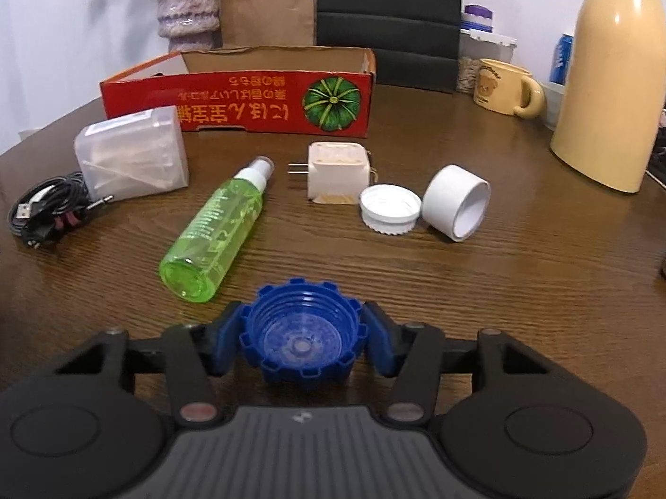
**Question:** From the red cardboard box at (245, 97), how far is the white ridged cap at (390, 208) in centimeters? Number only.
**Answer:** 21.3

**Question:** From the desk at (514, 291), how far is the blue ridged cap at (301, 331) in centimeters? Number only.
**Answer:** 13.7

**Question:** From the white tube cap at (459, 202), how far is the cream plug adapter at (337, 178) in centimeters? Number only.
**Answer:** 8.6

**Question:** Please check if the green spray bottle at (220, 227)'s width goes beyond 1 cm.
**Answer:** Yep

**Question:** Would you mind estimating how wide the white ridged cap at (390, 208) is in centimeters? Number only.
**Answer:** 4.0

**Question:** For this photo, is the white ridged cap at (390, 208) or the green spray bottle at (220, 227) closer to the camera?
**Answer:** green spray bottle

